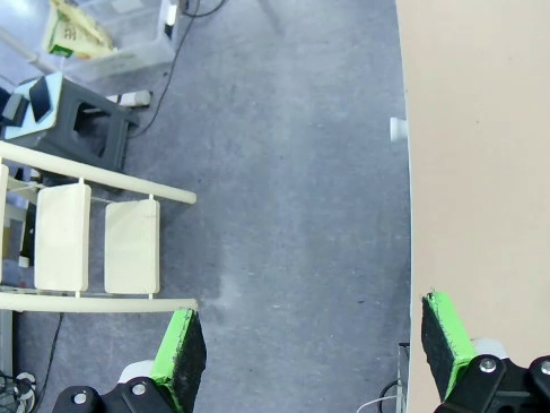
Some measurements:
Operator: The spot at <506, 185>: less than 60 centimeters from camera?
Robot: yes
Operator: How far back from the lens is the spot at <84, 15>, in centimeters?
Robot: 156.8
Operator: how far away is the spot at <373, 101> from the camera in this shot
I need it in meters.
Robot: 1.322
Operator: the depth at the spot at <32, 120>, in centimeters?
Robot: 116.2
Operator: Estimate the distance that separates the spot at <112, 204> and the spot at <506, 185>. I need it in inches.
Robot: 48.0
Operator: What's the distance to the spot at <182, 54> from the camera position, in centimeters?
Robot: 159.5
